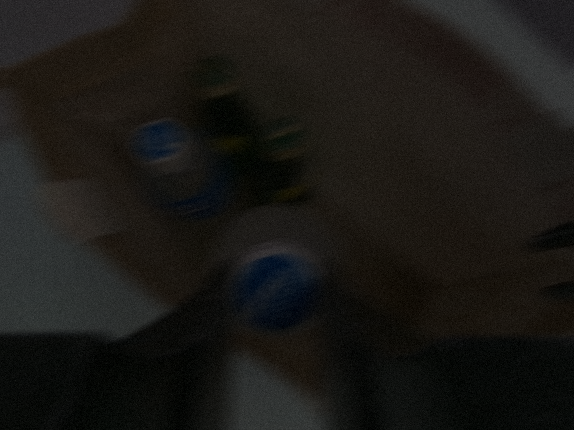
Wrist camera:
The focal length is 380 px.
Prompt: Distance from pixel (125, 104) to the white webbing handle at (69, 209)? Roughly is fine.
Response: Around 10 centimeters, point to point.

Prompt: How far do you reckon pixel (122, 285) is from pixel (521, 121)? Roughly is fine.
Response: Approximately 40 centimeters.

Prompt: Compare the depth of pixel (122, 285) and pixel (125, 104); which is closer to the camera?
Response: Pretty sure it's pixel (125, 104).

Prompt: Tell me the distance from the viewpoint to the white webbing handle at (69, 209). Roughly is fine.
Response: Maybe 18 centimeters.

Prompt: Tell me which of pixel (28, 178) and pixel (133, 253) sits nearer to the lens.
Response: Pixel (133, 253) is the nearer one.

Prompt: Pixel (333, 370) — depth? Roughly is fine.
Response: Estimated at 3 centimeters.

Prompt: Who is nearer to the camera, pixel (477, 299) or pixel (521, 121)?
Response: Should be pixel (521, 121).

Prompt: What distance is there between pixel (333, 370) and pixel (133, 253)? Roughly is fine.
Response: Just about 19 centimeters.

